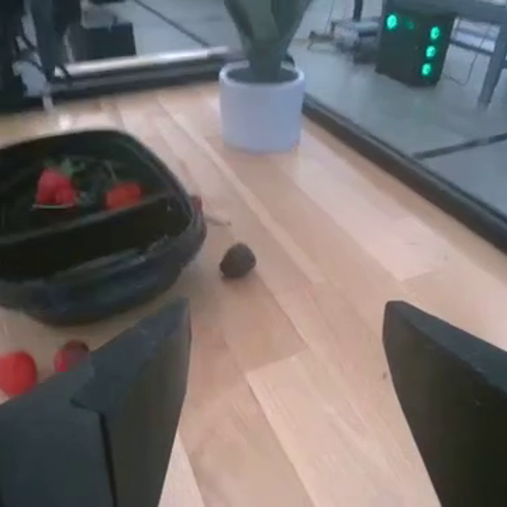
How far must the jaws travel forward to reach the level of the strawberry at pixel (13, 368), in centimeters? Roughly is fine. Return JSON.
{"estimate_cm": 12}
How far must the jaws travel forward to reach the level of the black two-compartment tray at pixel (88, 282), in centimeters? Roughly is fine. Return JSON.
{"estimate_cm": 15}
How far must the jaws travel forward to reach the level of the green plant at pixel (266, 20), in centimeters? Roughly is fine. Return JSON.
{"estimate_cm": 40}
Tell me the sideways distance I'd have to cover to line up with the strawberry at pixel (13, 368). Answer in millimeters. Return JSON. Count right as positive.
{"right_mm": -143}
